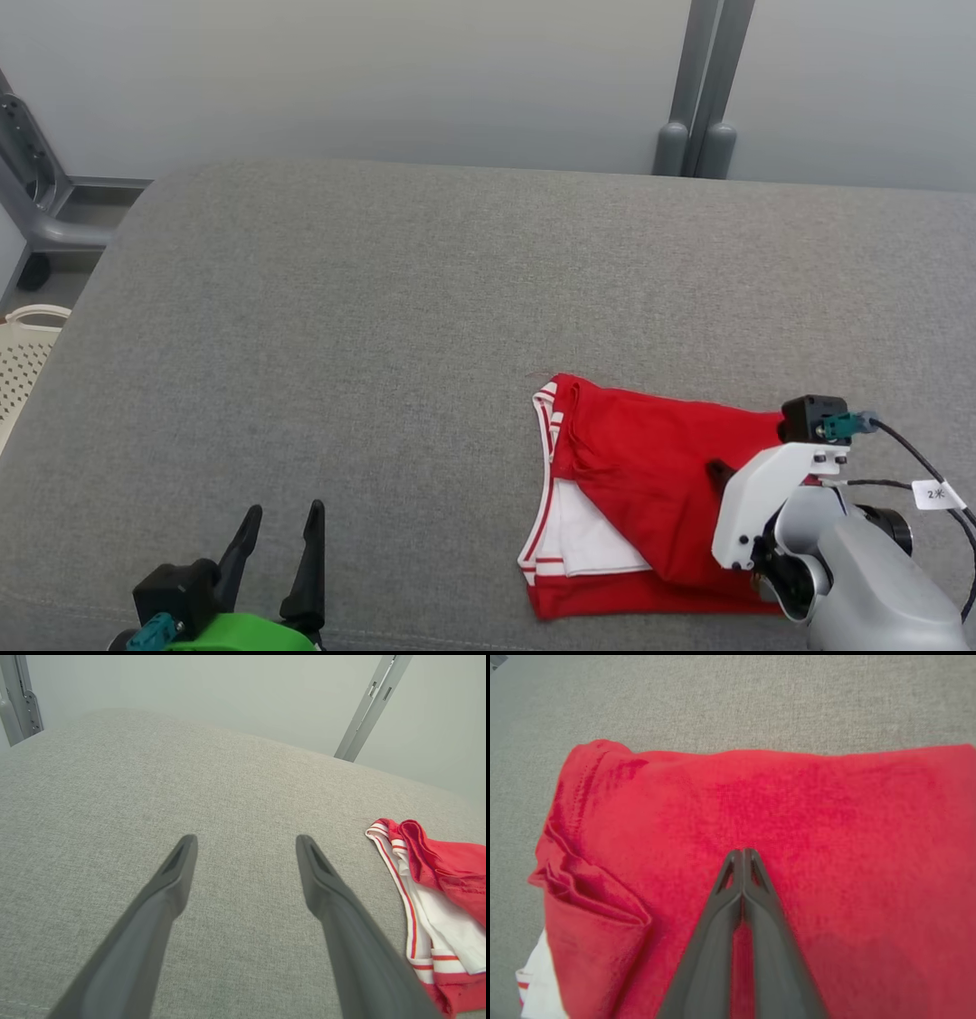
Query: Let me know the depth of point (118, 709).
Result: 44.3 cm
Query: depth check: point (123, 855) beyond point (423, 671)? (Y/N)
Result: N
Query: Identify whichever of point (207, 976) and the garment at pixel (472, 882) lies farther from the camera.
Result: the garment at pixel (472, 882)
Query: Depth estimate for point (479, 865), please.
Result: 26.2 cm
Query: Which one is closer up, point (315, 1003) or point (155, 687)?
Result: point (315, 1003)
